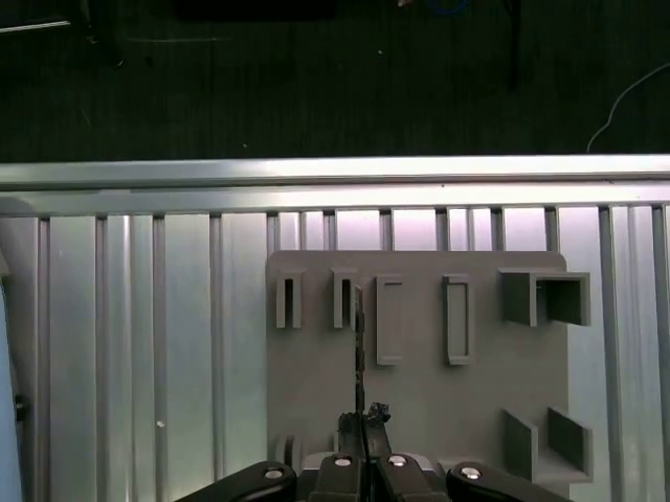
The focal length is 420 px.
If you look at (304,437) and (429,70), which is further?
(429,70)

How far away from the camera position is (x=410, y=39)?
3.660 ft

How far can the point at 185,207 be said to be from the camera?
286 millimetres

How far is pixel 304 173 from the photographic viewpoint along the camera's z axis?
289mm

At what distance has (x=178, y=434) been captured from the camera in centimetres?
28.2

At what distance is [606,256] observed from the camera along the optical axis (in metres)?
0.297

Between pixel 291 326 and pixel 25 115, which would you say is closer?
pixel 291 326

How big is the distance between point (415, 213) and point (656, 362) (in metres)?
0.205

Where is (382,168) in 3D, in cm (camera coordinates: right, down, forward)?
(3.4, -6.2, 29.1)

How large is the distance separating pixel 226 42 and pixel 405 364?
108.8 centimetres

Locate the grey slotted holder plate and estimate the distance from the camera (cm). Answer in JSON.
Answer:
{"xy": [450, 397], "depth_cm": 28.2}

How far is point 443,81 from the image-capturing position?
3.652 ft

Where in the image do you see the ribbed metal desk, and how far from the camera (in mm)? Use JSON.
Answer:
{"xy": [127, 335], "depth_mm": 283}

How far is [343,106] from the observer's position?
1099 millimetres

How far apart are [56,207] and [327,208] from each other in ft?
0.614

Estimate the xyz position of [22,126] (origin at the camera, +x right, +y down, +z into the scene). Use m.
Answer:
(-0.822, -0.346, 1.084)

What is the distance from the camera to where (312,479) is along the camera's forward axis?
0.360 feet

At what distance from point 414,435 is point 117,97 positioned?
115.7 centimetres
